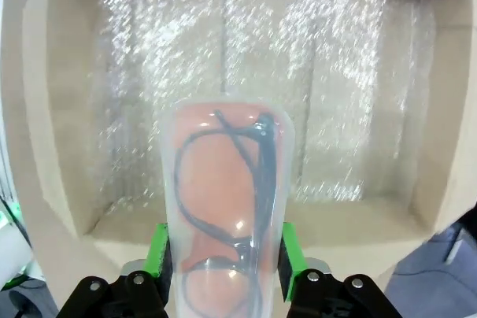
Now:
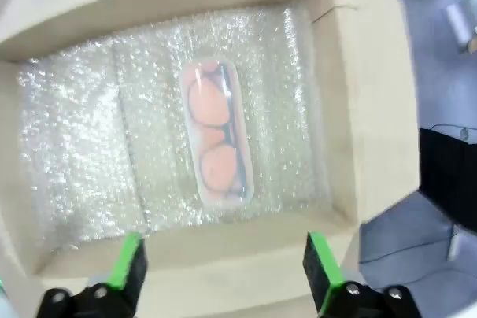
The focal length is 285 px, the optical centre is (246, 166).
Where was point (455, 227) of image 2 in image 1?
[461, 233]
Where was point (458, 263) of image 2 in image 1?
[453, 267]
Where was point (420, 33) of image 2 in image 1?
hidden
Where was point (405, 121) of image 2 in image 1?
out of view
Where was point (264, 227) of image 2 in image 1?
[349, 216]
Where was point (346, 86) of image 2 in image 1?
[462, 106]
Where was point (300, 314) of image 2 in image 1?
hidden
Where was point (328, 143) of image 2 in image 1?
[422, 148]
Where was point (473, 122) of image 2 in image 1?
out of view
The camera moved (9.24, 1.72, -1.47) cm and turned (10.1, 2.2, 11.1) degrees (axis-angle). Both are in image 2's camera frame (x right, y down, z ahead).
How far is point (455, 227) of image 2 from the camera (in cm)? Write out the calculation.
In image 1: (461, 233)
Lens distortion: too large to triangulate
Depth ≈ 146.1 cm
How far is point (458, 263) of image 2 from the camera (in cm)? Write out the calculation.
In image 1: (453, 267)
Lens distortion: too large to triangulate
Depth ≈ 156.7 cm
